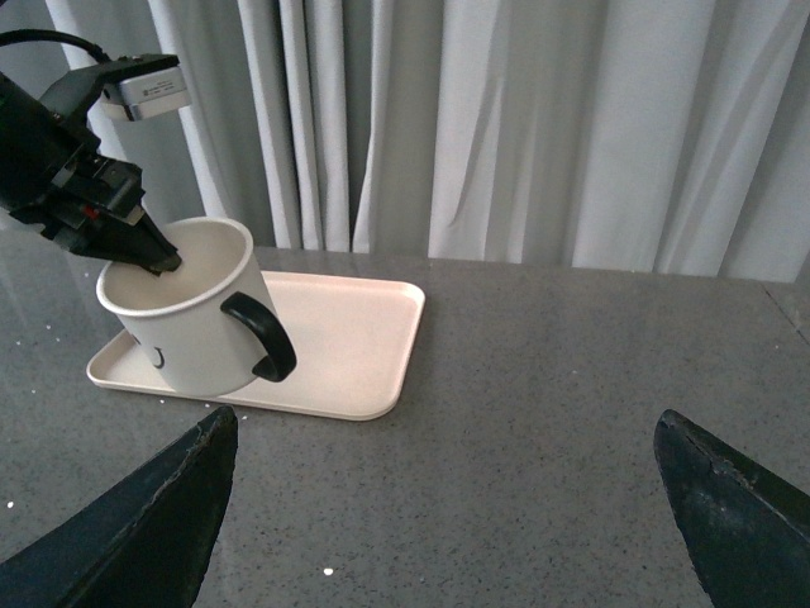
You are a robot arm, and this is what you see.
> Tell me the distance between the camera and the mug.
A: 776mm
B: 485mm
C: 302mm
C
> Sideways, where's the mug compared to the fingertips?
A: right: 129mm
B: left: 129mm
B
